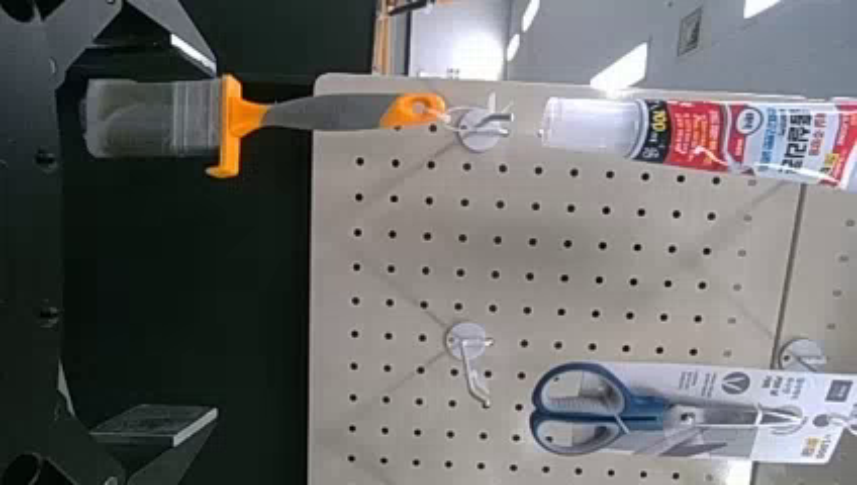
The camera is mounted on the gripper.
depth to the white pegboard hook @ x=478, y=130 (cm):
35
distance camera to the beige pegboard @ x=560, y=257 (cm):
36
